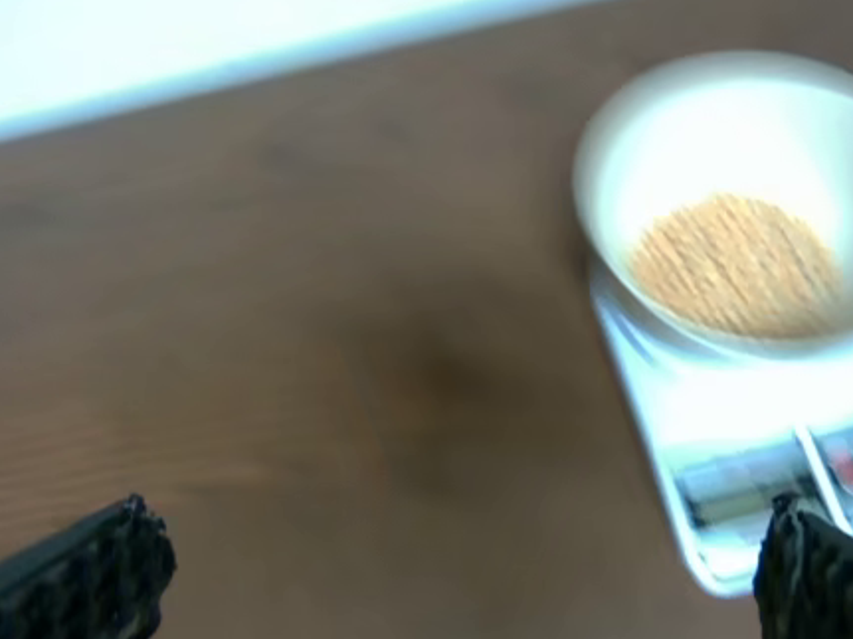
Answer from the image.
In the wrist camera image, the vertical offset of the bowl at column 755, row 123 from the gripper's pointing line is 0.015 m up.
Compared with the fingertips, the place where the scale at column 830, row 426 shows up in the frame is higher.
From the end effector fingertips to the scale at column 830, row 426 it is 0.292 m.
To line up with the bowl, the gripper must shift right.
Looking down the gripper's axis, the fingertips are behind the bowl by 0.290 m.
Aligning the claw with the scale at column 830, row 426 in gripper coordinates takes 0.183 m right and 0.118 m down.
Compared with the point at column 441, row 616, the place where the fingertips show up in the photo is higher.
